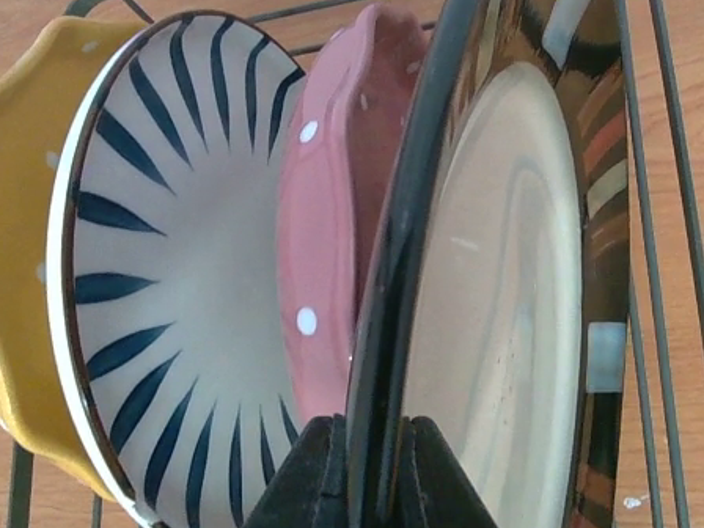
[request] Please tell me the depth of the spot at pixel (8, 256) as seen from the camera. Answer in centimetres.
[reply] ~17.5 centimetres
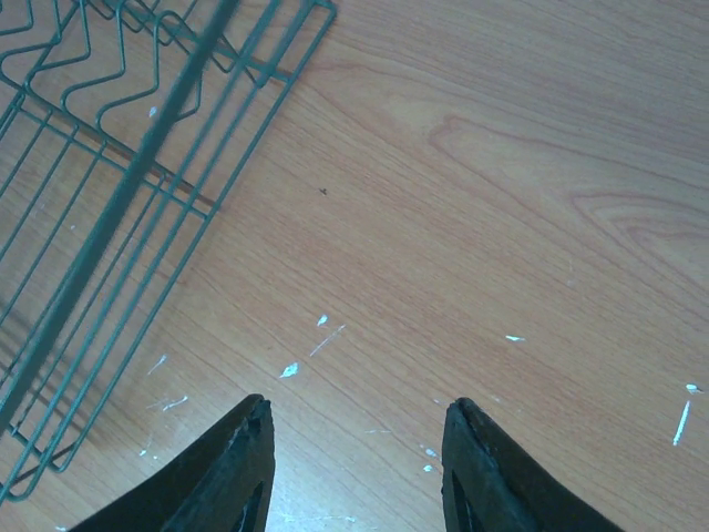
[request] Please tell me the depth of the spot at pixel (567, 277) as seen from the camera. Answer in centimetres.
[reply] ~24.5 centimetres
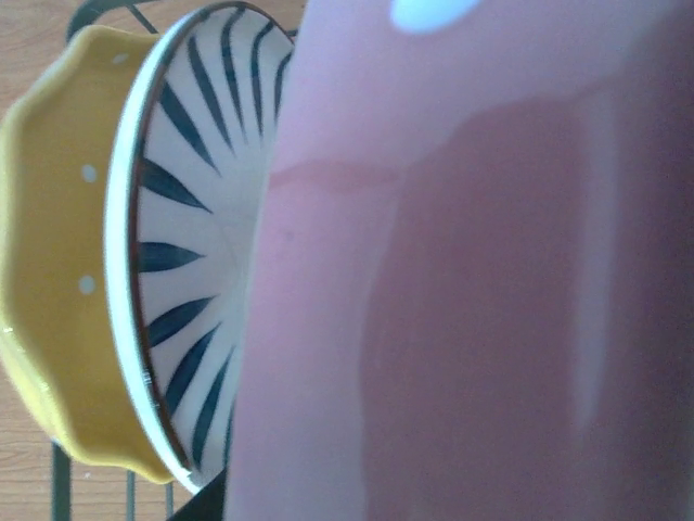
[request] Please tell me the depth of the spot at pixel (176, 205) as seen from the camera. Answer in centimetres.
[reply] ~10.7 centimetres
